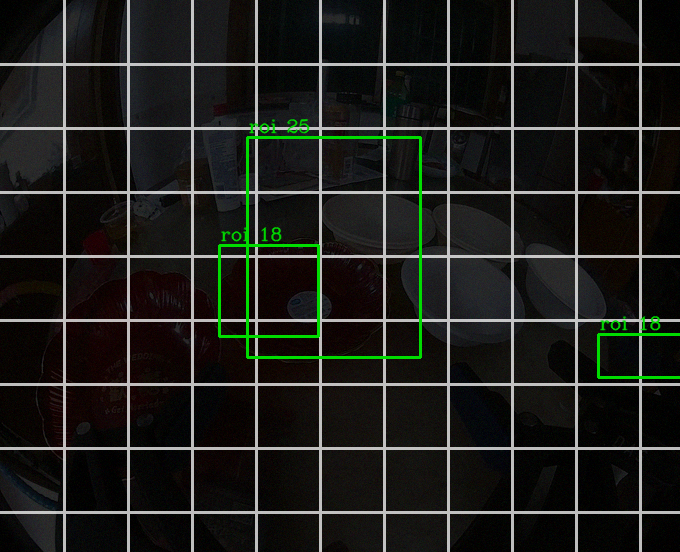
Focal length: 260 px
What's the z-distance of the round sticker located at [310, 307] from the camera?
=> About 25.0 cm from the camera.
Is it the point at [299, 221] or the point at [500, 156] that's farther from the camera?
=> the point at [500, 156]
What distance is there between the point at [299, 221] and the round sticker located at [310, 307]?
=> ~21.6 cm
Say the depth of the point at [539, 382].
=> 22.7 cm or so.
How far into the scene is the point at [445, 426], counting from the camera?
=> It's about 19.8 cm away.
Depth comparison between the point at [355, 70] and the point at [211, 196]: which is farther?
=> The farther one is the point at [355, 70].
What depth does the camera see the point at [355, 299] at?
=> Somewhere near 25.6 cm.
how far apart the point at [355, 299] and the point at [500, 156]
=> Looks like 183.1 cm.
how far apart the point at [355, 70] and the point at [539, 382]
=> It's about 180.1 cm.
